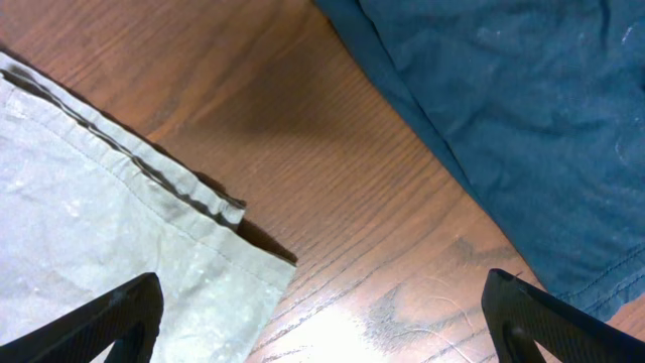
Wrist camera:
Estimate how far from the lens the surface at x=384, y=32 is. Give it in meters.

Approx. 0.230 m.

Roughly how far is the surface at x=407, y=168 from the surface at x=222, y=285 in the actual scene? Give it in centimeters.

Approx. 15.5 cm.

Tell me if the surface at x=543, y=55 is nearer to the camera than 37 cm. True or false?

True.

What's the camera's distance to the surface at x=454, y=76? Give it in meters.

Approx. 0.230 m.

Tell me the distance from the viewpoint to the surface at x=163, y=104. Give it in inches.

Approx. 9.3 in.

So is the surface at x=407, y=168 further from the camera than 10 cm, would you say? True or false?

True.

